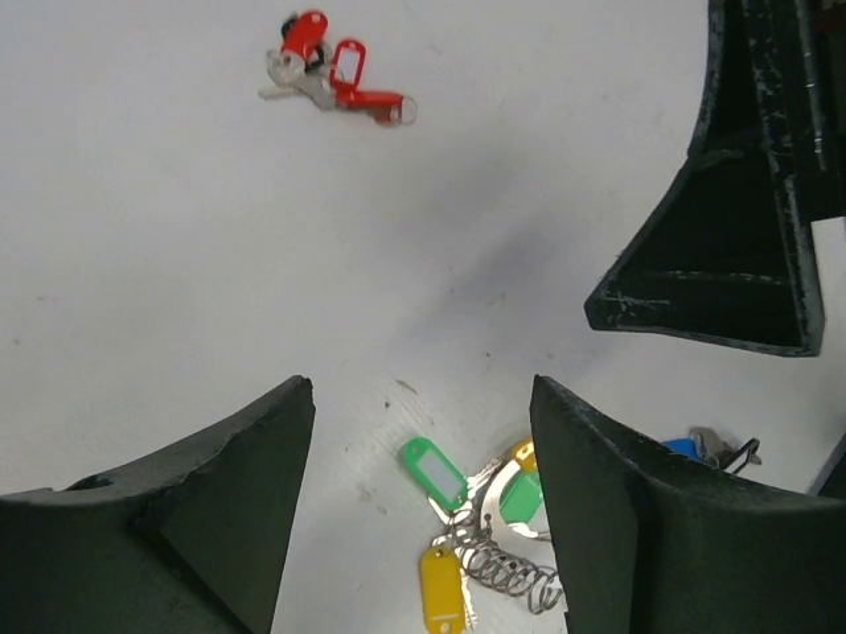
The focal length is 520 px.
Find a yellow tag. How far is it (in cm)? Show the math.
Location: (443, 581)
Edges: (420, 591), (464, 588)
Size in pixels = sqrt((464 - 420)^2 + (591 - 588)^2) = 44 px
True size: about 2.4 cm
Depth = focal length * true size / size in pixels = 520 * 2.4 / 44 = 28.4 cm
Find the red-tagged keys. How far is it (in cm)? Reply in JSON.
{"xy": [337, 79], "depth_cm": 37.3}
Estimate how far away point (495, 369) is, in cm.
33.2
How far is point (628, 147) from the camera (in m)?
0.406
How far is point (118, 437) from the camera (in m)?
0.282
